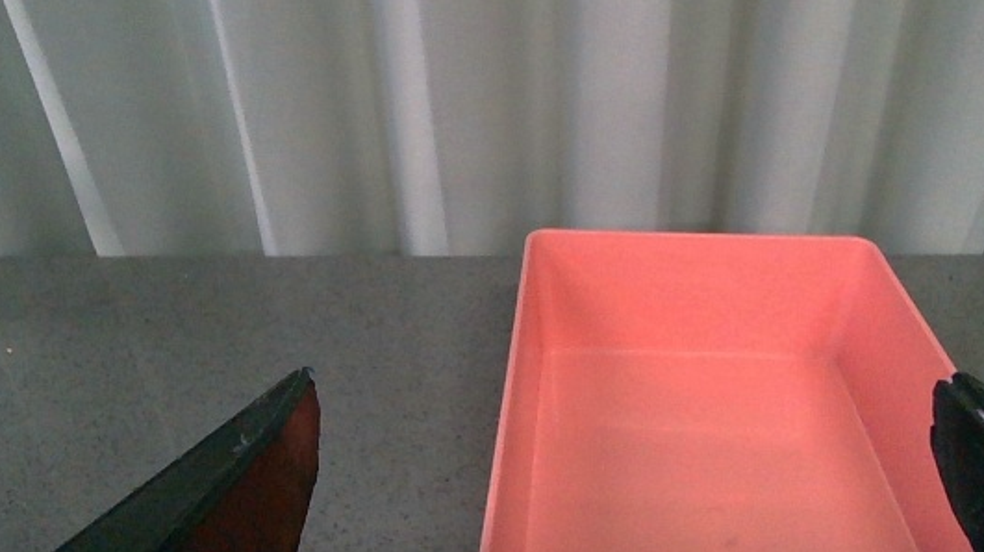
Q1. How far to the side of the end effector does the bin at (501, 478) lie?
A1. left: 1.2 inches

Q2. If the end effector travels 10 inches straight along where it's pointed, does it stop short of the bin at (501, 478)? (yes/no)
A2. no

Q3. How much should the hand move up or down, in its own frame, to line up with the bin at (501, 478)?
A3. down: 7.7 inches

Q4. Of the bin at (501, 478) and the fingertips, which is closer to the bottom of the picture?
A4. the bin at (501, 478)

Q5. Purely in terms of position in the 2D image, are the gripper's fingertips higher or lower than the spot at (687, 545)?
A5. higher

